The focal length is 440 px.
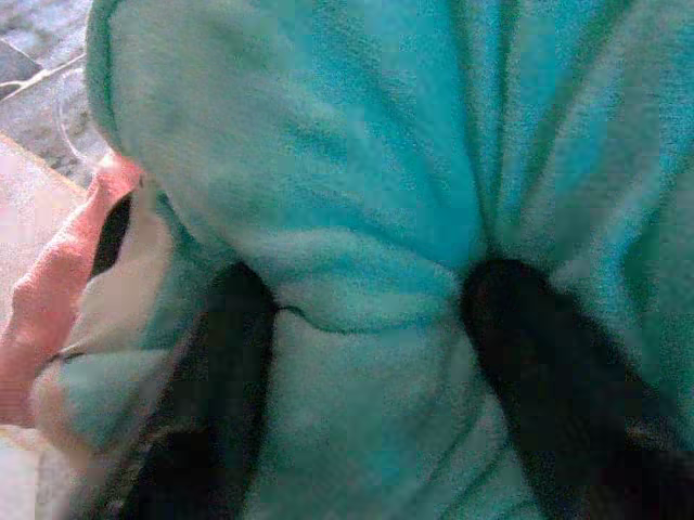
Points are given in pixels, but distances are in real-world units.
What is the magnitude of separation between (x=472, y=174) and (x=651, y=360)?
0.046 m

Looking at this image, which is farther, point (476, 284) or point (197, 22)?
point (476, 284)

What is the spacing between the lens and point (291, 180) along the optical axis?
0.229 ft

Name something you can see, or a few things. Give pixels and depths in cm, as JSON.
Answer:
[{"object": "turquoise fabric", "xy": [359, 216], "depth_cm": 7.5}]

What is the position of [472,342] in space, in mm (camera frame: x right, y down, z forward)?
(24, 17, 87)

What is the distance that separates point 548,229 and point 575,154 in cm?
1.5

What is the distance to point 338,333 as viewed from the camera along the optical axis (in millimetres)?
74

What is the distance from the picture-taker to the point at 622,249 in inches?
2.95

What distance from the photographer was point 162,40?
0.073 m

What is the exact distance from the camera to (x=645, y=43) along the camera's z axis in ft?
0.230

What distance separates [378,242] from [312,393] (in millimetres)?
28

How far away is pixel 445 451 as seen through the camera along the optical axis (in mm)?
81

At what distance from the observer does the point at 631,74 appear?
7.3cm

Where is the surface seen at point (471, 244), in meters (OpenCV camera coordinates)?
(0.024, -0.003, 0.089)

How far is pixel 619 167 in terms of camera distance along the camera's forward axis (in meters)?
0.074
